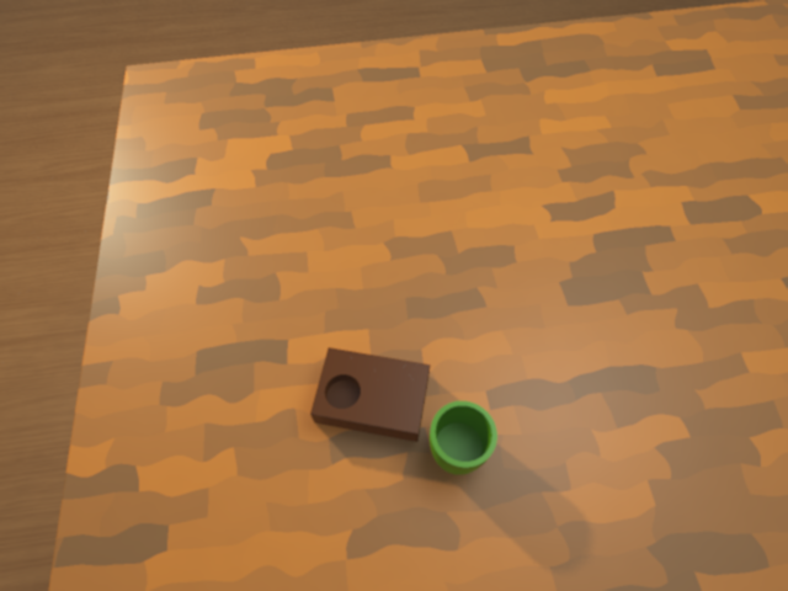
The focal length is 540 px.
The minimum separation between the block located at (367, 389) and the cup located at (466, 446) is 0.9 cm.
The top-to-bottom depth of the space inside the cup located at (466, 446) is 3.8 cm.
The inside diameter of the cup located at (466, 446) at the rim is 4.2 cm.
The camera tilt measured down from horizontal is 61 deg.
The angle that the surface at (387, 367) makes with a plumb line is 90 deg.
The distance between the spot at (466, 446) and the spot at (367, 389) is 9.1 cm.
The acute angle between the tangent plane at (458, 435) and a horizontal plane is 0 deg.
